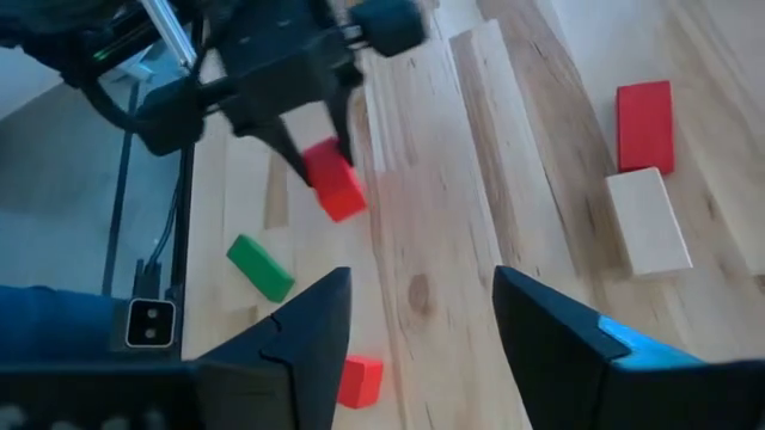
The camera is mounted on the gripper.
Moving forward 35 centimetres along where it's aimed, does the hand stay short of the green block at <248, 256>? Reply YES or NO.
NO
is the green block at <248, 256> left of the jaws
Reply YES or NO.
YES
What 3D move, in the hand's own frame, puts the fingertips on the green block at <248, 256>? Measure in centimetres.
Left: 14.2 centimetres; down: 10.4 centimetres; forward: 22.4 centimetres
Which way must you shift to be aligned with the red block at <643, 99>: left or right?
Right
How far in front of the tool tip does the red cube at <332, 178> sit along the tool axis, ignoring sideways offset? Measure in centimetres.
17.9 centimetres
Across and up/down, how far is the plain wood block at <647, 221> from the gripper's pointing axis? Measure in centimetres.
Right: 13.7 centimetres; down: 2.5 centimetres
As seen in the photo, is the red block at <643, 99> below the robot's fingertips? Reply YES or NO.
NO
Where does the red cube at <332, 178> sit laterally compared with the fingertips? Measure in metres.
Left: 0.053 metres
